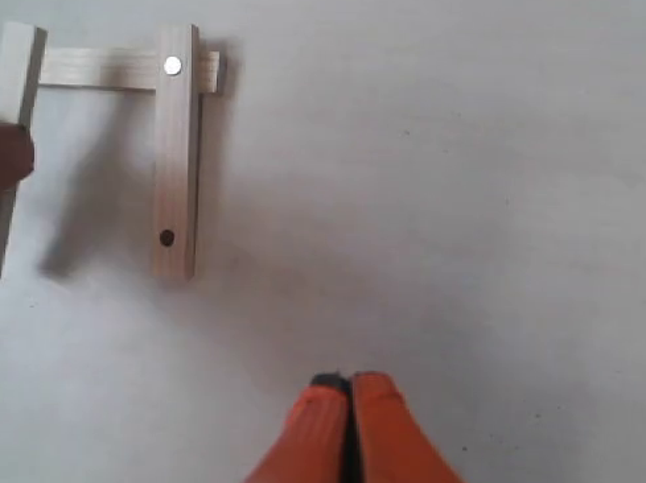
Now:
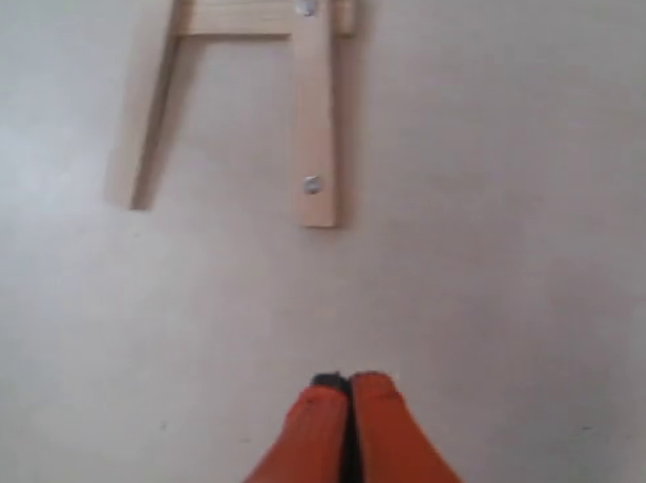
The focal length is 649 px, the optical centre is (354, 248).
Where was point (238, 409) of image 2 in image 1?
[136, 474]
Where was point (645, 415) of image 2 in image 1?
[513, 432]
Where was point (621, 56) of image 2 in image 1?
[454, 94]
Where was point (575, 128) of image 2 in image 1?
[421, 165]
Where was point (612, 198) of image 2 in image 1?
[461, 228]
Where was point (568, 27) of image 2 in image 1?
[405, 72]
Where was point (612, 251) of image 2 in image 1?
[467, 278]
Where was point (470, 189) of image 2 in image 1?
[335, 232]
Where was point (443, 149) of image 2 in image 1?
[306, 197]
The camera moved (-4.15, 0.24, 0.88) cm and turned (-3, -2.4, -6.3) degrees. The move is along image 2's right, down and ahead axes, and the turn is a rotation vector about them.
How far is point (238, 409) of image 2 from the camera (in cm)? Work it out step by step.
Same point in image 1: (136, 474)
Lens distortion: small
Corrected for the turn = (136, 474) rotated by (3, 2.4, 6.3) degrees = (148, 411)
Shift in x = 148 − 238 = -90 px
Pixels from centre = 148 − 354 = -206 px
Depth = (focal length × move right − pixels from centre × move ahead) / shift = (649 × (-4.15) − (-206) × 0.88) / (-90) = (-2693.35 − (-181.28)) / (-90) = -2512.07 / (-90) = 27.9 cm
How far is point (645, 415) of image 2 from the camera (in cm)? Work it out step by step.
Same point in image 1: (513, 432)
Lens distortion: small
Corrected for the turn = (513, 432) rotated by (3, 2.4, 6.3) degrees = (520, 415)
Shift in x = 520 − 645 = -125 px
Pixels from centre = 520 − 354 = 166 px
Depth = (focal length × move right − pixels from centre × move ahead) / shift = (649 × (-4.15) − 166 × 0.88) / (-125) = (-2693.35 − 146.08) / (-125) = -2839.43 / (-125) = 22.7 cm
